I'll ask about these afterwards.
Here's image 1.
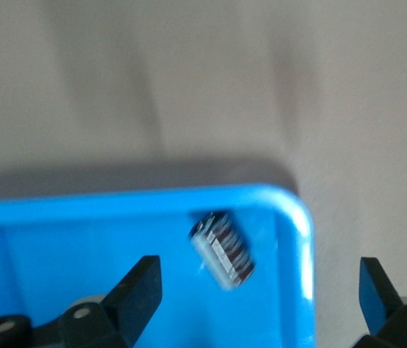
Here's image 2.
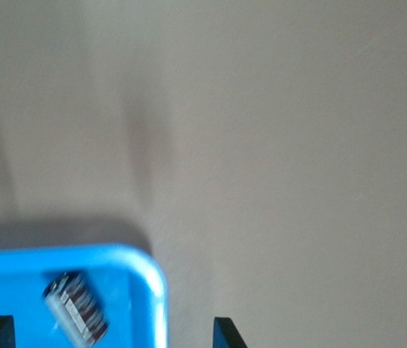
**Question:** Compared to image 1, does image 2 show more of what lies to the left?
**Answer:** no

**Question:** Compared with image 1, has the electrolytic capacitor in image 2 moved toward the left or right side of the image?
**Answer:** left

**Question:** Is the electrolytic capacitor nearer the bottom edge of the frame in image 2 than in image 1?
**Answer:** yes

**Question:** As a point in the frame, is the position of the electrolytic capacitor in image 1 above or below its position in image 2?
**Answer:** above

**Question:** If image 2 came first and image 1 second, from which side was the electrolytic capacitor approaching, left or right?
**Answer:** left

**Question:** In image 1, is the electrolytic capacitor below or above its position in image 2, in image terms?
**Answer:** above

